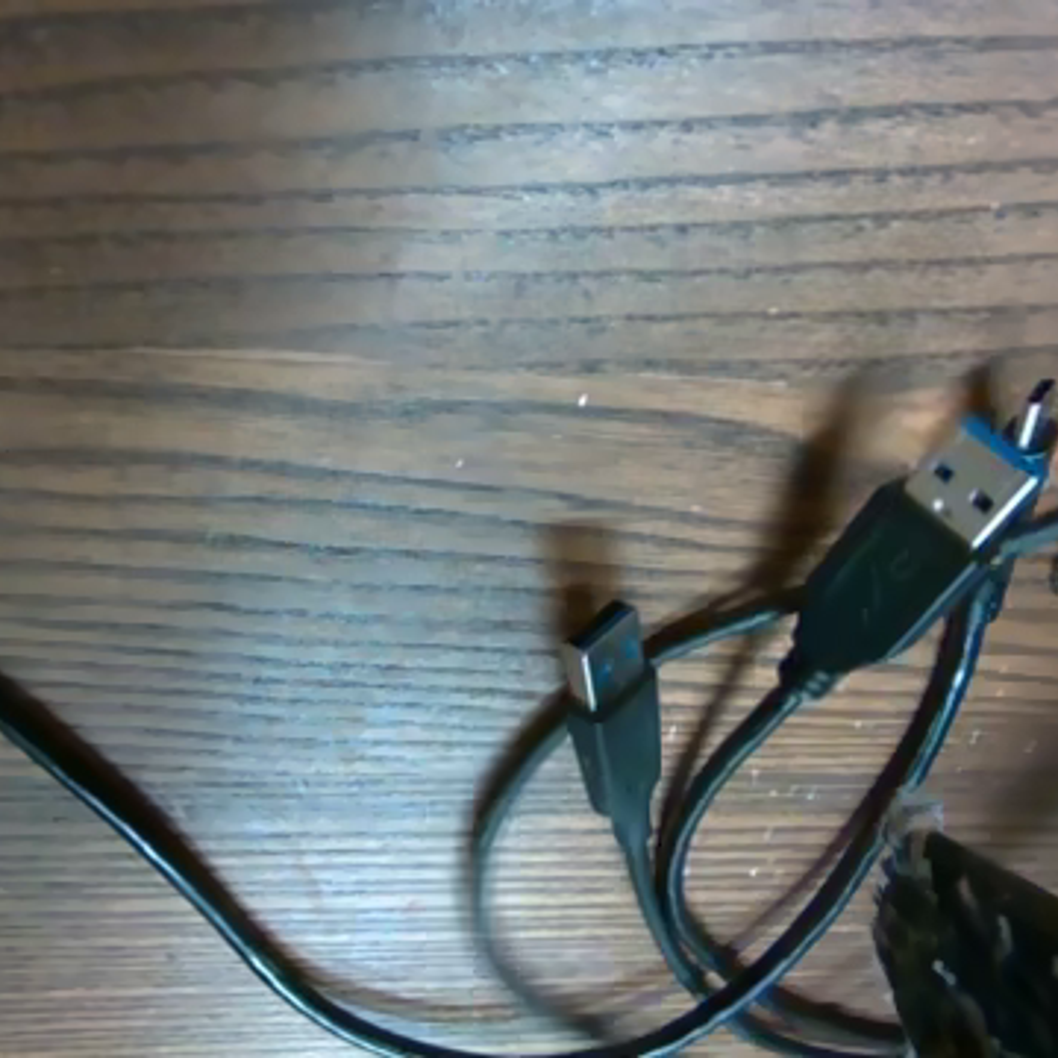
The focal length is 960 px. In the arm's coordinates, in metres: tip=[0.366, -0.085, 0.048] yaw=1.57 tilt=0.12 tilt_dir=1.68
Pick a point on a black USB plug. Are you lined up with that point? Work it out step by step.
Black USB plug: at (606, 659)
Spot straight below the gripper: (379, 593)
Offset right in the picture ≈ 0.034 m
Offset up in the picture ≈ -0.010 m
Picture right, in the arm's axes = (cos(yaw), sin(yaw)) = (cos(1.57), sin(1.57)) = (0.001, 1.000)
Picture up, in the arm's axes = (-sin(yaw), cos(yaw)) = (-1.000, 0.001)
Move = offset right · picture right + offset up · picture up = 0.034 · (0.001, 1.000) + (-0.010) · (-1.000, 0.001) = (0.010, 0.034) m
Target = tip + move = (0.366, -0.085) + (0.010, 0.034) = (0.376, -0.051) m
Distance to move = √(0.010² + 0.034²) = 0.035 m
Lined up (within 0.02 m)? 0.035 ≥ 0.02, so no
